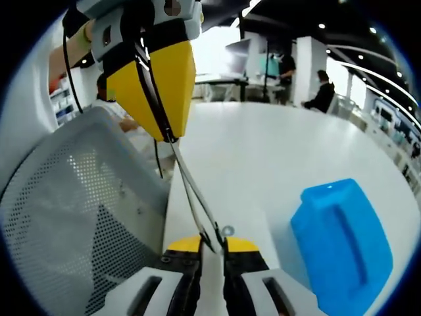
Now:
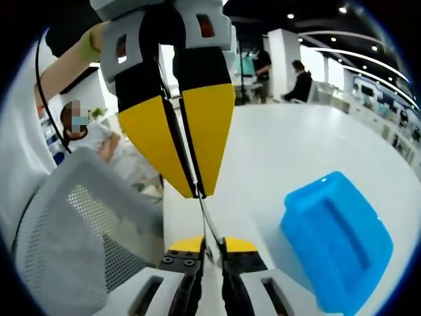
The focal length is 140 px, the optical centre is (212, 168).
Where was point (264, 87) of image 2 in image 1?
[286, 91]
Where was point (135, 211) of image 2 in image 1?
[142, 184]
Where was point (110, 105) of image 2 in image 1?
hidden
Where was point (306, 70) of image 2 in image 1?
[330, 81]
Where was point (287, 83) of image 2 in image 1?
[309, 91]
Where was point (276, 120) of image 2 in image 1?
[295, 122]
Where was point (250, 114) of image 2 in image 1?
[268, 112]
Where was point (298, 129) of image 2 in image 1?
[316, 135]
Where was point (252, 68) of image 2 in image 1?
[277, 70]
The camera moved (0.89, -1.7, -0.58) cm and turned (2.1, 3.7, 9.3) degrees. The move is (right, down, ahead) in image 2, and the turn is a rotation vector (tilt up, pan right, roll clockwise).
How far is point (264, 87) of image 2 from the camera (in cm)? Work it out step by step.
Match in image 1: (286, 91)
Lens distortion: too large to triangulate
Depth by eye ≈ 183.8 cm
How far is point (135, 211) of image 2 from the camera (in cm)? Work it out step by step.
Match in image 1: (142, 184)
Lens distortion: too large to triangulate
Depth by eye ≈ 17.0 cm
